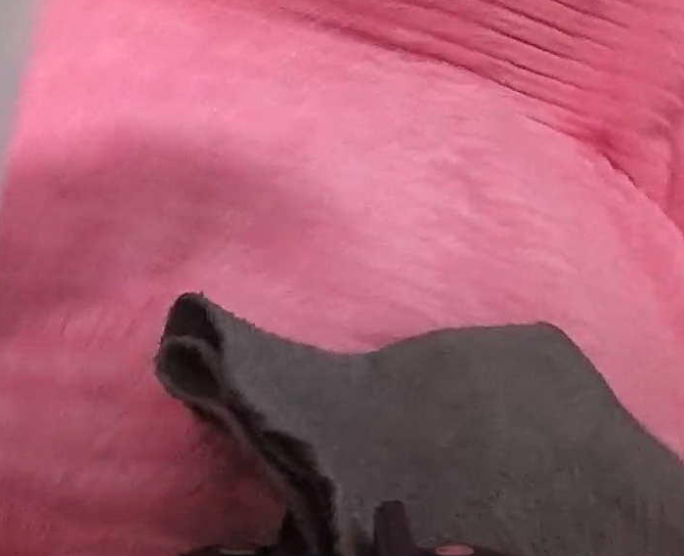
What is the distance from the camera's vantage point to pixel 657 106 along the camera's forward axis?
0.422m

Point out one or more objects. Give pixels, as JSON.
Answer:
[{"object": "grey cloth", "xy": [463, 418]}]

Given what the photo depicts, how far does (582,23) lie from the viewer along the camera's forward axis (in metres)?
0.422

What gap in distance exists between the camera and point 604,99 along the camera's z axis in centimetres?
42.4

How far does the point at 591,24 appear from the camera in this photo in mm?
421

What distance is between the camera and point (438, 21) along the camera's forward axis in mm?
422

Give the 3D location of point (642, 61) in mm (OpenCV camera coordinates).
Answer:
(186, -142, 421)

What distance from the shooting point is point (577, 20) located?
16.57 inches

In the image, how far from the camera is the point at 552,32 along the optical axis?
1.392ft

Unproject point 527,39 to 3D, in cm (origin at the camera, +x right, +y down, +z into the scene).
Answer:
(11.2, -14.9, 42.5)

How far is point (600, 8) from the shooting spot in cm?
41.6
